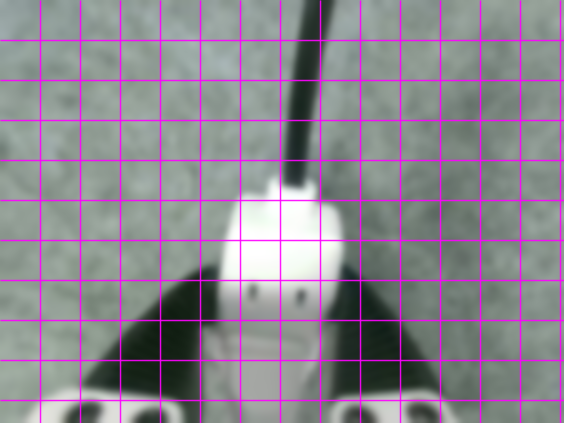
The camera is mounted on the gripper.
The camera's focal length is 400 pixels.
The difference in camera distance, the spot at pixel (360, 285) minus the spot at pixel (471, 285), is -3 cm.
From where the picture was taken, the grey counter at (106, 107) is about 12 cm away.
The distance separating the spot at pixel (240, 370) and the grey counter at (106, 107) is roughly 9 cm.
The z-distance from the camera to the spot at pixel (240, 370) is 11 cm.
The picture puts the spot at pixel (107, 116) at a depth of 12 cm.
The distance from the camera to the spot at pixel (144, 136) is 12 cm.
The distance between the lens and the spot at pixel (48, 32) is 12 cm.
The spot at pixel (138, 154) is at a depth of 12 cm.
